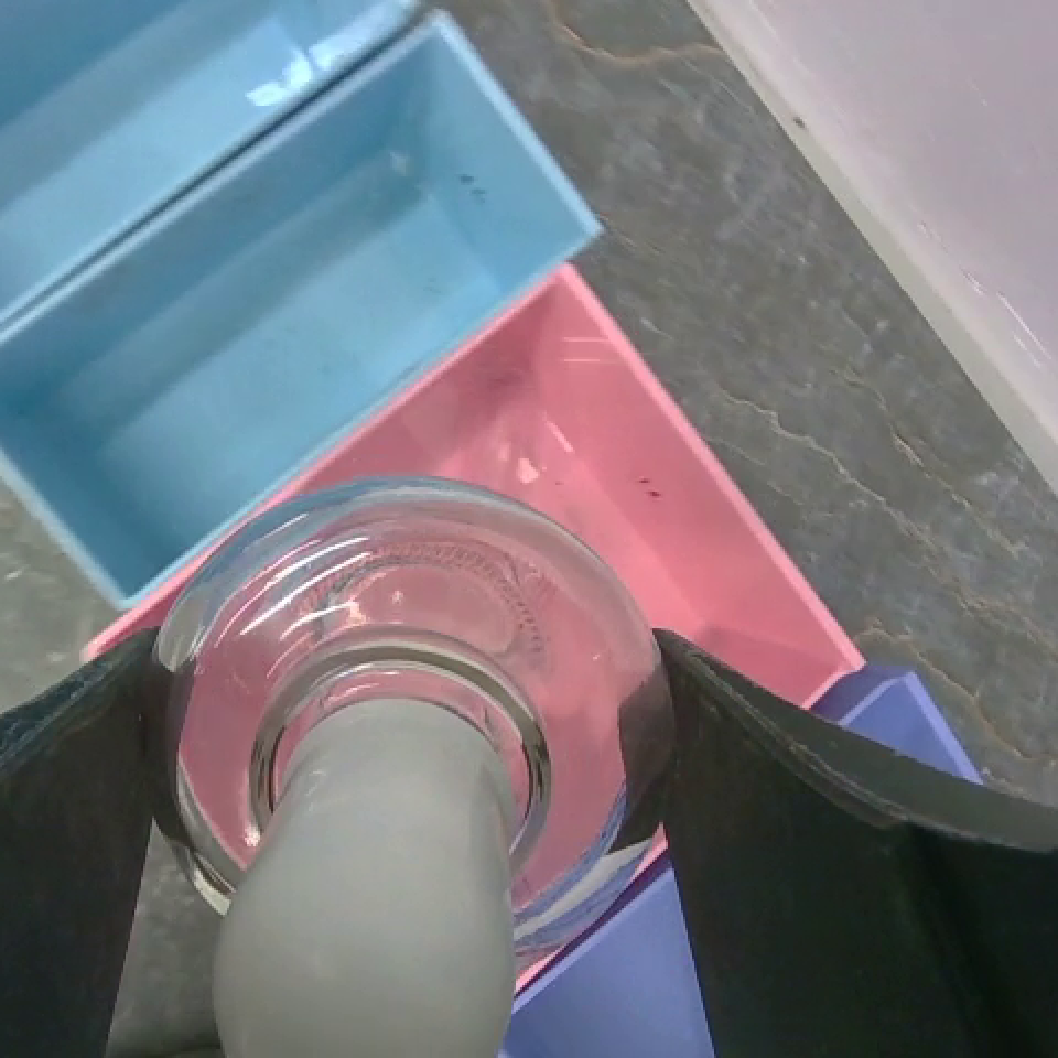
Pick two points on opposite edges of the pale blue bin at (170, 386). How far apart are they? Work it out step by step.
Real size ≈ 16.5 cm
Edge pixels: (26, 500), (520, 120)
Apparent size = √((520 − 26)² + (500 − 120)²) = 623 px
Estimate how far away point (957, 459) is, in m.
0.352
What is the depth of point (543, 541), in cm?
13.0
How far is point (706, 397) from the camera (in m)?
0.330
